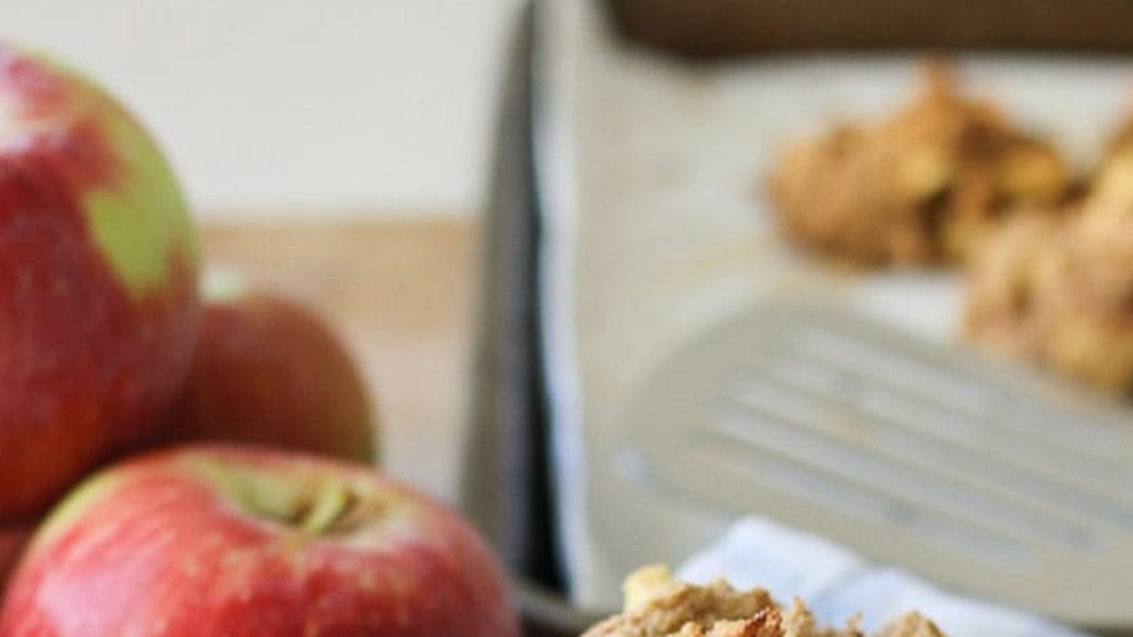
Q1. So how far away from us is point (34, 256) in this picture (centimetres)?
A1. 55.7 centimetres

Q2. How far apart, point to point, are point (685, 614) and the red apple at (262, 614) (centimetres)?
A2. 8.1 centimetres

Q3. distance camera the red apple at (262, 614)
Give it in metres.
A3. 0.537 metres

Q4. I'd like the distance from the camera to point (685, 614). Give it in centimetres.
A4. 48.4 centimetres

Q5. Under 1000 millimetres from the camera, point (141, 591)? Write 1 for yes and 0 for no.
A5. 1

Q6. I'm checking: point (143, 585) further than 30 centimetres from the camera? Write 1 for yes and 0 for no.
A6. 1

